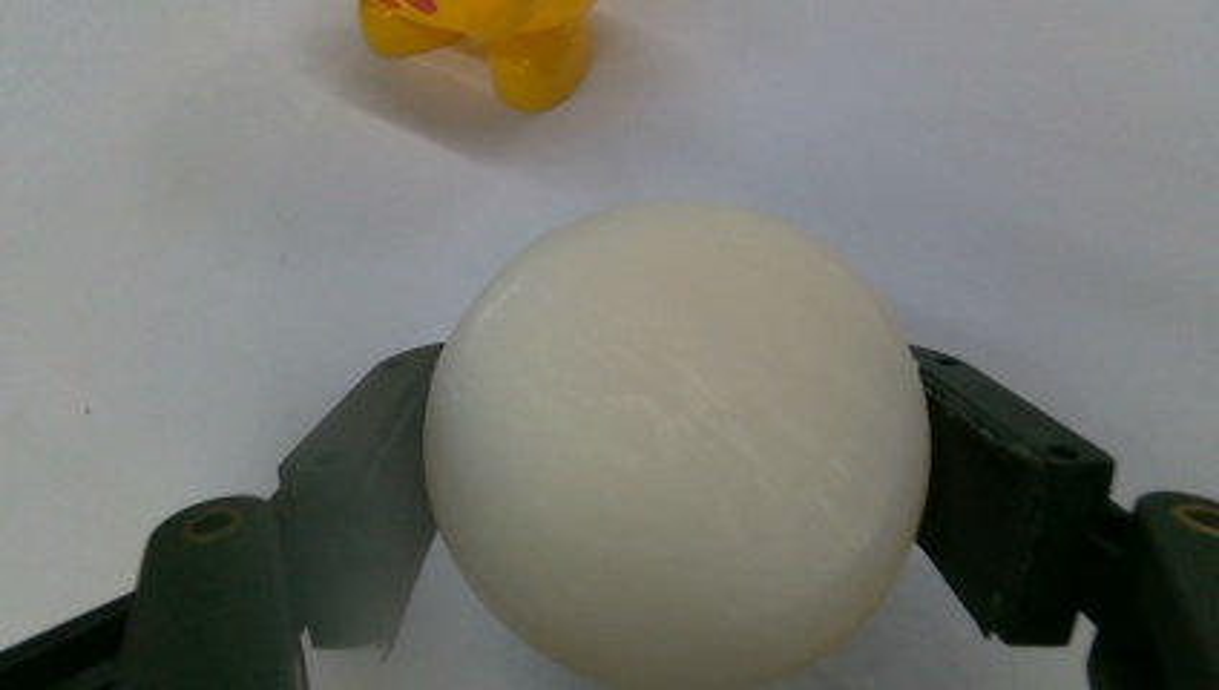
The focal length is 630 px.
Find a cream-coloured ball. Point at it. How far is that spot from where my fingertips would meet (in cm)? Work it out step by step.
Where the fingertips would meet: at (657, 381), depth ≈ 11.2 cm
Cream-coloured ball: at (679, 441), depth ≈ 6.9 cm
Forward = object depth − fingertip depth = 6.9 − 11.2 = -4.3 cm
Right of the fingertips ≈ -0.1 cm
Down from the fingertips ≈ 0.4 cm
Total distance = √(forward² + right² + down²) = √((-4.3)² + (-0.1)² + 0.4²) = 4.3 cm
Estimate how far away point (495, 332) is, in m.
0.077
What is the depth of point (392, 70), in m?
0.220
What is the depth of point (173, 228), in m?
0.196
